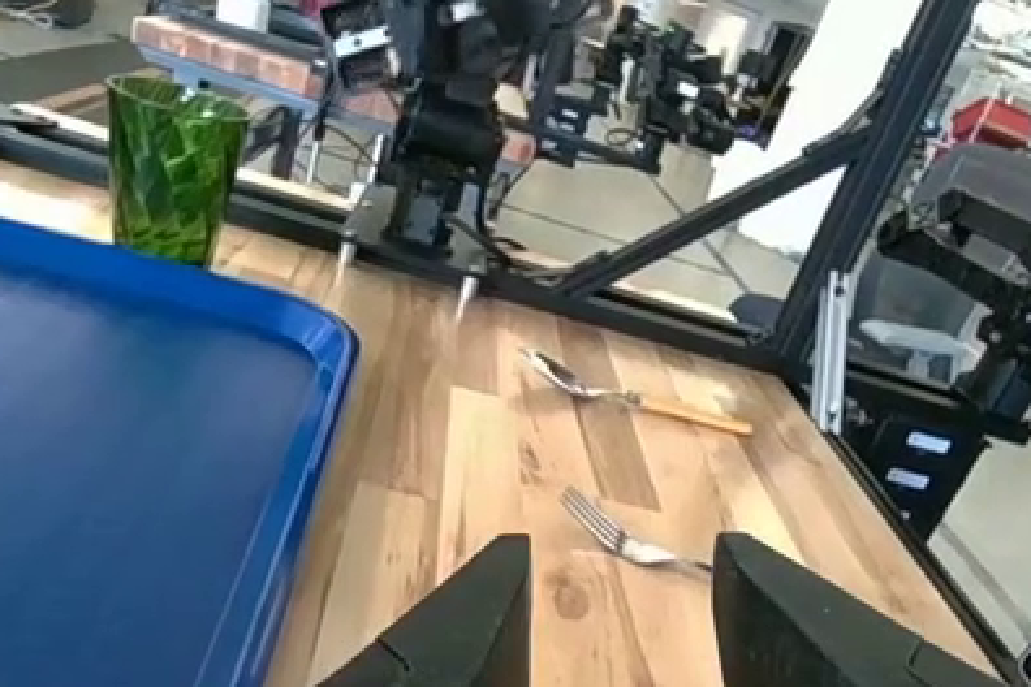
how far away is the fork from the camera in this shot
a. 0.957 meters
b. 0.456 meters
b. 0.456 meters
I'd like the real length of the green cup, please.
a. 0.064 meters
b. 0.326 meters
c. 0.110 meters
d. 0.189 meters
c. 0.110 meters
